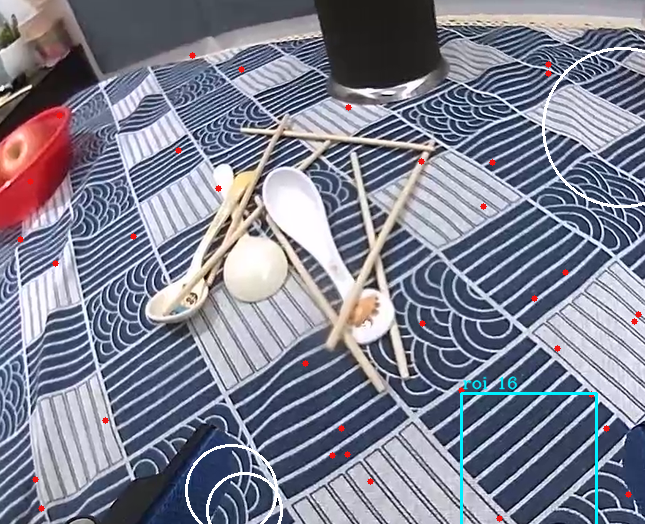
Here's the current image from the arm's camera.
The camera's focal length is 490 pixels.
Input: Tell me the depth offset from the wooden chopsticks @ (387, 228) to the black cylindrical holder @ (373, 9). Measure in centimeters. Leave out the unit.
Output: 5.4
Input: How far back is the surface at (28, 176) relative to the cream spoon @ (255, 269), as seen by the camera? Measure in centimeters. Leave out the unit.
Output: 13.5
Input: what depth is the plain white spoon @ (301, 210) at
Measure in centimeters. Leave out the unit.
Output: 31.8
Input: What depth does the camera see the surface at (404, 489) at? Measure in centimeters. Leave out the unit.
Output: 19.8
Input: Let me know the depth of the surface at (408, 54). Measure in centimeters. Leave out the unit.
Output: 38.8
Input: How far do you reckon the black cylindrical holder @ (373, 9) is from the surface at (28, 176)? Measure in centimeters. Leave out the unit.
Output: 37.1
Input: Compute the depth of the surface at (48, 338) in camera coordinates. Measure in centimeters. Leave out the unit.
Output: 32.8
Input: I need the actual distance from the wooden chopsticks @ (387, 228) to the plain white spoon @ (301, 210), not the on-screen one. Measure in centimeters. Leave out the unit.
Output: 5.8
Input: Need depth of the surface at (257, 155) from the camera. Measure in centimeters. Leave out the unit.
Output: 40.7
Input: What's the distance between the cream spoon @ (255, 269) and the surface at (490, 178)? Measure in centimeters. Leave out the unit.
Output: 16.6
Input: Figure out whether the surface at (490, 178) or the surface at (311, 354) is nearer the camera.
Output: surface at (311, 354)
